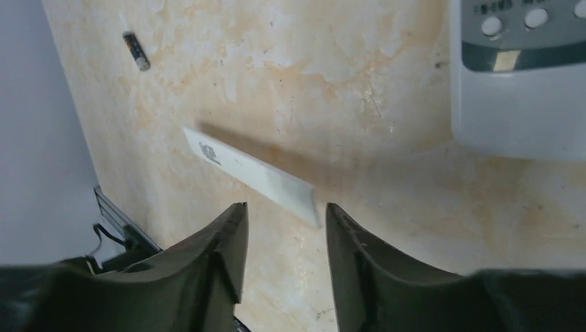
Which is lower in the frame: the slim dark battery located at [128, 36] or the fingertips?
In the frame, the fingertips appear lower than the slim dark battery located at [128, 36].
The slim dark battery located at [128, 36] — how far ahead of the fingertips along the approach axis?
Around 0.206 metres to go.
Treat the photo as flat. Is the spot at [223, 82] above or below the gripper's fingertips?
In the photo, the spot at [223, 82] is above the gripper's fingertips.
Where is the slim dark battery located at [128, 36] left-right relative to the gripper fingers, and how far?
Approximately 0.157 metres left.
